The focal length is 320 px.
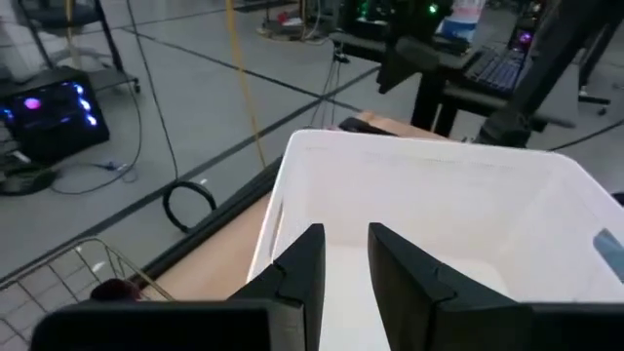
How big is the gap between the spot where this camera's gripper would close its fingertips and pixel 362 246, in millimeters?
426

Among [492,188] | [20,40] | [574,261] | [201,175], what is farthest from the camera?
[20,40]

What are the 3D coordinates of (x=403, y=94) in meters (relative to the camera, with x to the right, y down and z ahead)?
(0.929, -0.887, 3.299)

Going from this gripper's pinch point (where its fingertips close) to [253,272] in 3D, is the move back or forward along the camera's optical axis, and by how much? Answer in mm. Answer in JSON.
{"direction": "forward", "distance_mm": 140}

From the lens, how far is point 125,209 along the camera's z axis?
1828mm

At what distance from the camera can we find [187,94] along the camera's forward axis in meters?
3.065

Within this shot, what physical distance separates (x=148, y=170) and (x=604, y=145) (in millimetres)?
3518

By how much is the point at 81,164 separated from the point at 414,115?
7.259ft

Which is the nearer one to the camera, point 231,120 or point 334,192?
point 334,192

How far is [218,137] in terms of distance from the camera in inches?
97.19

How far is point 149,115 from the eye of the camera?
2.705 metres

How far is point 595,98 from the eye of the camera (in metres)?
3.183

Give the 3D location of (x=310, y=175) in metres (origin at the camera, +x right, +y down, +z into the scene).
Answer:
(-0.006, -0.005, 0.451)

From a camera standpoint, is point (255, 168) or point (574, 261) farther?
point (255, 168)

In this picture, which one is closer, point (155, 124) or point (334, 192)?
point (334, 192)

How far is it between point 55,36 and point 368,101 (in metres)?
2.799

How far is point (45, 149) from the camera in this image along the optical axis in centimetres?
210.1

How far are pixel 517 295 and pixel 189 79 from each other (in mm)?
3531

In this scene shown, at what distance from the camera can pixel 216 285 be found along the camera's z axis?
0.474 metres

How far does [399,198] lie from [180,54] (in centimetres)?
420.6

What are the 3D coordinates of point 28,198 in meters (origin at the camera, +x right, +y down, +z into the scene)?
(-1.701, 0.116, 1.861)

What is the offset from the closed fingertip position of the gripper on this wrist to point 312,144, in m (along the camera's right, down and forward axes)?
(-0.013, -0.065, 0.317)

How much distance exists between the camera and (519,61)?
113.1cm

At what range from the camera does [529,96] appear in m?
0.584

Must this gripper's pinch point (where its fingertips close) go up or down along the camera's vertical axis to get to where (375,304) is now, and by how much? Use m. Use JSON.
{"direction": "down", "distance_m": 0.159}

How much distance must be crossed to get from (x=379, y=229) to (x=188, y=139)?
2549 mm

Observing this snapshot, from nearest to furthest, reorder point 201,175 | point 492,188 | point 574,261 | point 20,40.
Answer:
point 574,261 < point 492,188 < point 201,175 < point 20,40
